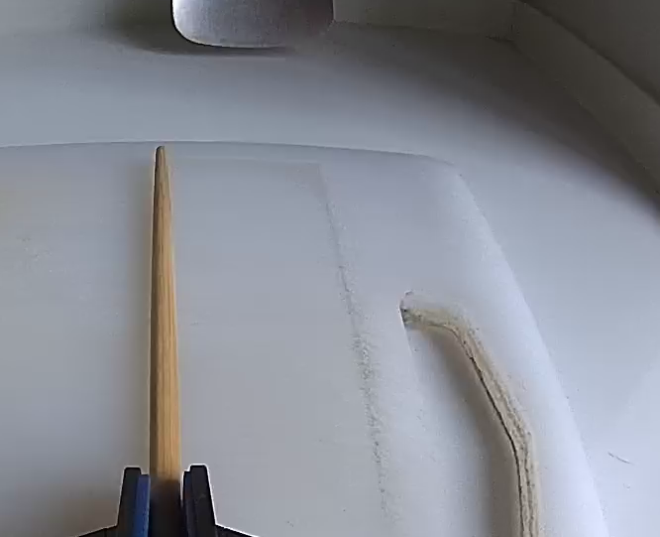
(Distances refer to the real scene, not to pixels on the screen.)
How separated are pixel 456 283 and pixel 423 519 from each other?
3.36 inches

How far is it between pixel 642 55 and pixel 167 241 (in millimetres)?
314

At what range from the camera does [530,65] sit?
16.61 inches

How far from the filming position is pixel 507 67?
404 mm

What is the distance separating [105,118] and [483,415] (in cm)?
21.7

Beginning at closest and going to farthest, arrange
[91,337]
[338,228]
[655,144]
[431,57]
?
[91,337], [338,228], [655,144], [431,57]

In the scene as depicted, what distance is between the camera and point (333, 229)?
0.207 meters

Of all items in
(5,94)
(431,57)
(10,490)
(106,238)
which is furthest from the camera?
(431,57)

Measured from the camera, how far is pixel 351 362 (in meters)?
0.164

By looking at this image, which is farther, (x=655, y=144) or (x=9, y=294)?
(x=655, y=144)

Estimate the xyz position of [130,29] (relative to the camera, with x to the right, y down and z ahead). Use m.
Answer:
(-0.127, -0.169, 0.385)

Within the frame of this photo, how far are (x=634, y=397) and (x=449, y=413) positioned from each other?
7.8 centimetres

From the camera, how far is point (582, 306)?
0.711ft

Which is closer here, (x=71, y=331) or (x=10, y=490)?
(x=10, y=490)

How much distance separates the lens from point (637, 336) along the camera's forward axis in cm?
21.0

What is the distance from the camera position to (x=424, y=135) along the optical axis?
0.978 ft

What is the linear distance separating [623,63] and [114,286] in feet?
1.122

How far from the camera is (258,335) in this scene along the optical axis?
165 mm

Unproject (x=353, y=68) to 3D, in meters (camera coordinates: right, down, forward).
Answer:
(0.018, -0.118, 0.354)

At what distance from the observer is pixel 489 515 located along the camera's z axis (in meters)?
0.137

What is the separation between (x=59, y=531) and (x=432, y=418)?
96 millimetres

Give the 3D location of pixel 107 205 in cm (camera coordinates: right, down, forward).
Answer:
(-7.6, -2.3, 20.1)

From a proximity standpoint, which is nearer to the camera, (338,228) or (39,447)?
(39,447)
